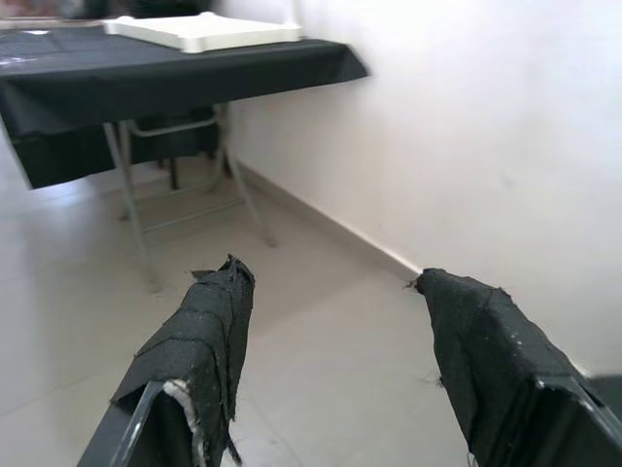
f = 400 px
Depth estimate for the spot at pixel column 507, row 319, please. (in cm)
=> Its depth is about 7.3 centimeters.
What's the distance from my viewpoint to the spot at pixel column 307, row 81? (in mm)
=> About 1052 millimeters.
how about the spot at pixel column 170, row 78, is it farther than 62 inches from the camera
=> No.
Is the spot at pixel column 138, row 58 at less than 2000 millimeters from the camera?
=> Yes.
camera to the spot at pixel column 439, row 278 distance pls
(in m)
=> 0.098 meters, roughly.
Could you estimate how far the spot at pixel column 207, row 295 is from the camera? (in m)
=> It's 0.081 meters away.
